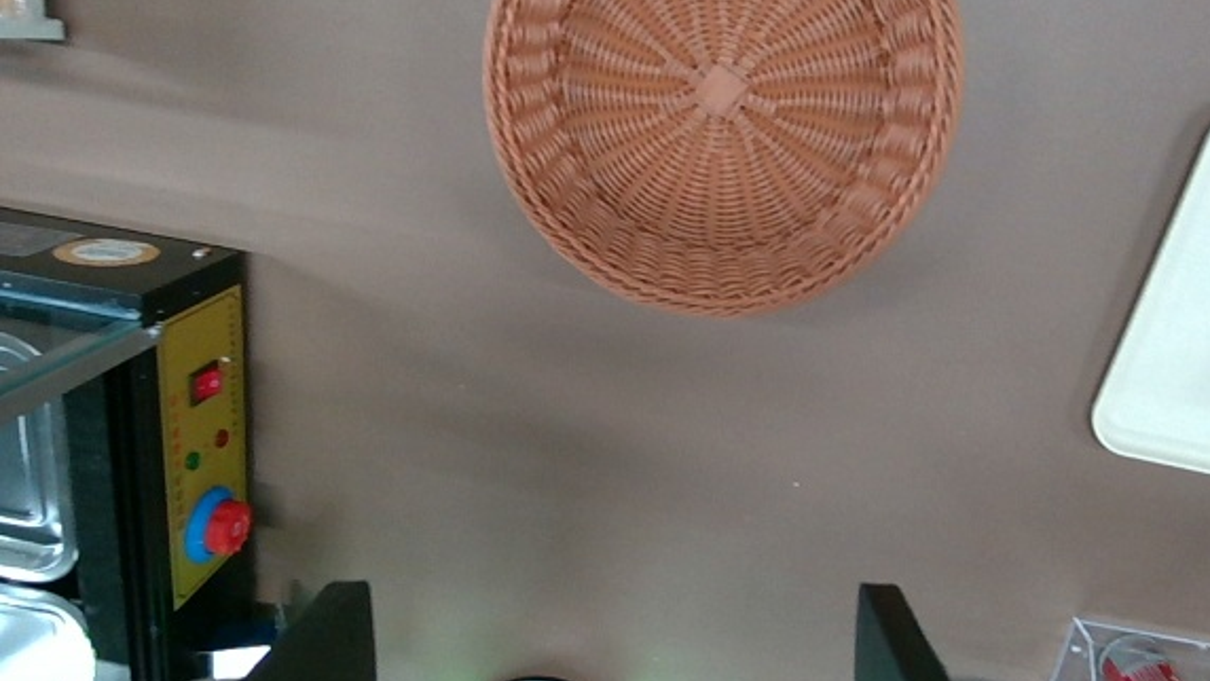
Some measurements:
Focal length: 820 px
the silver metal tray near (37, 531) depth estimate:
22.9 inches
